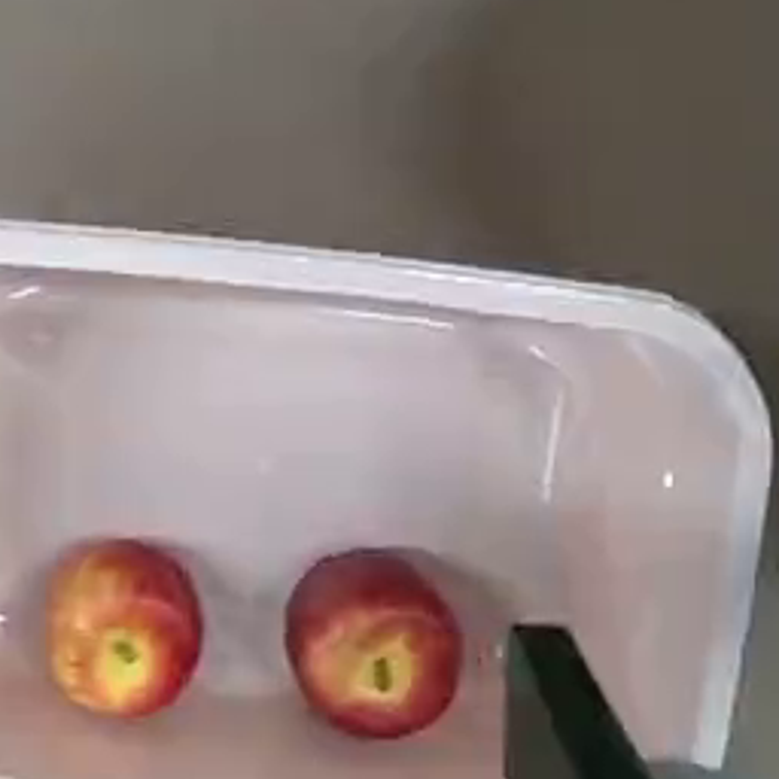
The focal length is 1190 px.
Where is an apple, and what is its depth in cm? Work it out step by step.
Pixel: (372, 637)
Opposite edges: (374, 552), (374, 737)
Apparent size = 737 − 552 = 185 px
True size ≈ 7.8 cm
Distance = focal length × true size ÷ apparent size = 1190 × 7.8 ÷ 185 = 50.2 cm
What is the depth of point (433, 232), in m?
0.539
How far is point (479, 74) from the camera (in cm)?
53.4
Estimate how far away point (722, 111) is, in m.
0.542
